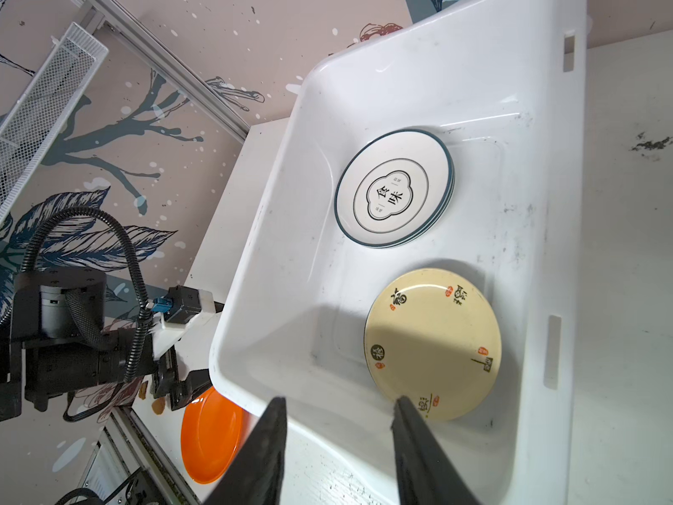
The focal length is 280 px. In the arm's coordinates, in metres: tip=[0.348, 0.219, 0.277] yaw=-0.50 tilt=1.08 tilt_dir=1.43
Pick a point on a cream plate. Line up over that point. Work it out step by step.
Cream plate: at (431, 341)
Going straight down, the gripper lands at: (472, 411)
Error right in the picture ≈ -0.032 m
Error up in the picture ≈ 0.067 m
Picture right, in the arm's axes = (cos(yaw), sin(yaw)) = (cos(-0.50), sin(-0.50)) = (0.878, -0.479)
Picture up, in the arm's axes = (-sin(yaw), cos(yaw)) = (0.479, 0.878)
Move = error right · picture right + error up · picture up = -0.032 · (0.878, -0.479) + 0.067 · (0.479, 0.878) = (0.004, 0.074) m
Target = tip + move = (0.348, 0.219) + (0.004, 0.074) = (0.352, 0.293) m
Length of the move = √(0.004² + 0.074²) = 0.074 m
Already lined up (within 0.02 m)? 0.074 ≥ 0.02, so no
